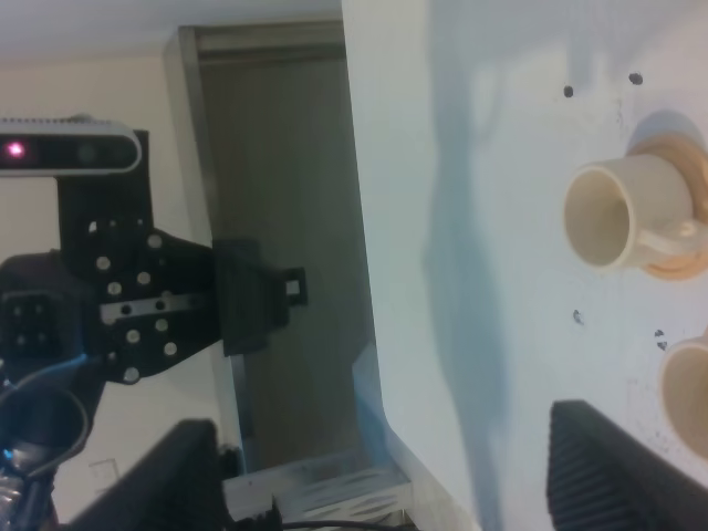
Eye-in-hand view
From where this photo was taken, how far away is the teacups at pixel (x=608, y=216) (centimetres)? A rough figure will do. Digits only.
34
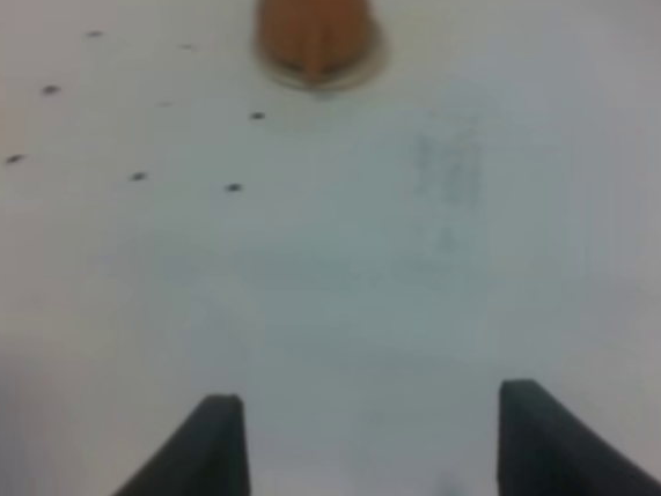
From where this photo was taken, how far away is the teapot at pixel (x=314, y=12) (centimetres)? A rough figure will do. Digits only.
50
